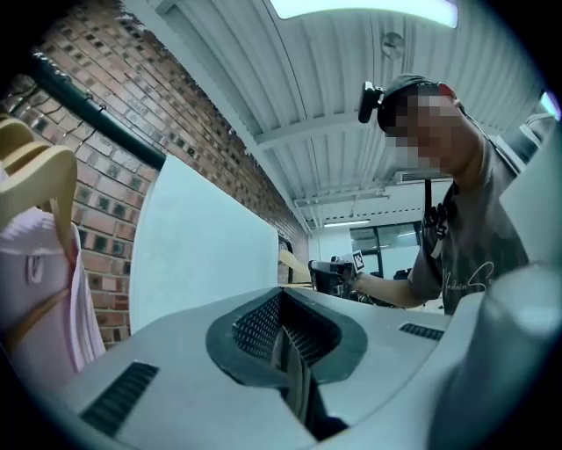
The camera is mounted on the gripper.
The spot at pixel (392, 179) or the spot at pixel (301, 346), which one's closer?
A: the spot at pixel (301, 346)
B: the spot at pixel (392, 179)
Answer:
A
Report the depth value at the spot at pixel (277, 121).
A: 1.31 meters
B: 0.33 meters
C: 2.63 meters
D: 0.65 meters
Answer:
A
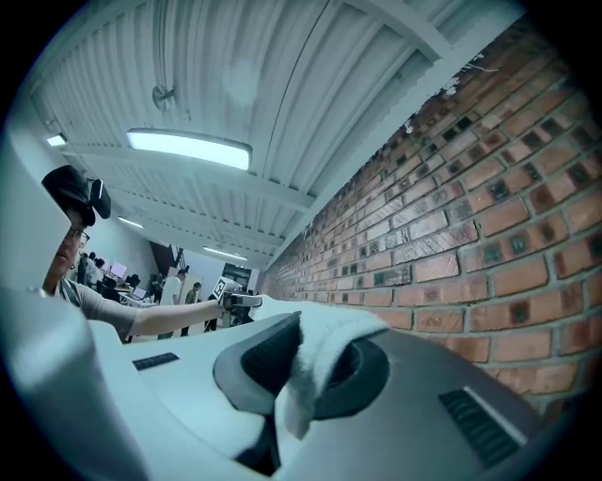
The spot at pixel (292, 291) or the spot at pixel (378, 147), which one's closer?
A: the spot at pixel (292, 291)
B: the spot at pixel (378, 147)
Answer:
B
Report the depth value at the spot at pixel (311, 249).
A: 0.58 meters
B: 2.11 meters
C: 1.10 meters
D: 4.02 meters
Answer:
C
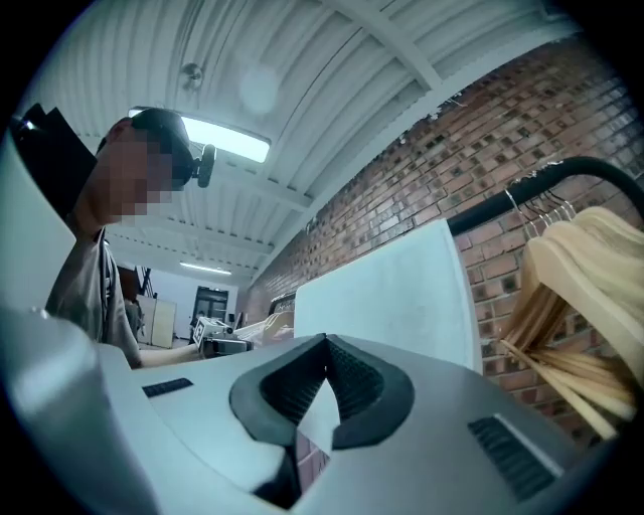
The spot at pixel (264, 194) or the spot at pixel (380, 304), which one's closer?
A: the spot at pixel (380, 304)
B: the spot at pixel (264, 194)
Answer:
A
Report the depth value at the spot at pixel (275, 210).
A: 2.05 meters
B: 1.11 meters
C: 0.60 meters
D: 0.32 meters
Answer:
A
